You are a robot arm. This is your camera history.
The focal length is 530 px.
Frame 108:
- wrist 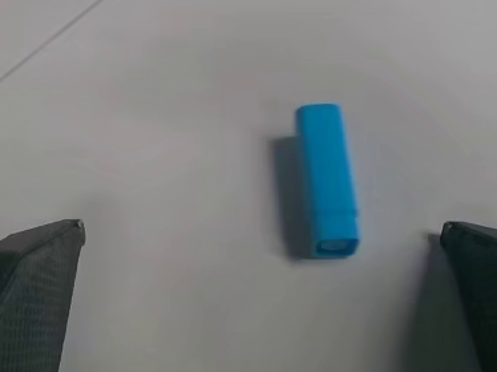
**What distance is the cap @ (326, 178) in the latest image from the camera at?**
10.0 cm

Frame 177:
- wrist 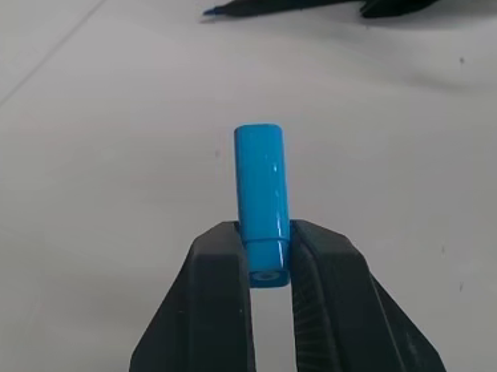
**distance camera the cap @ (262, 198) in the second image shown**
9.9 cm

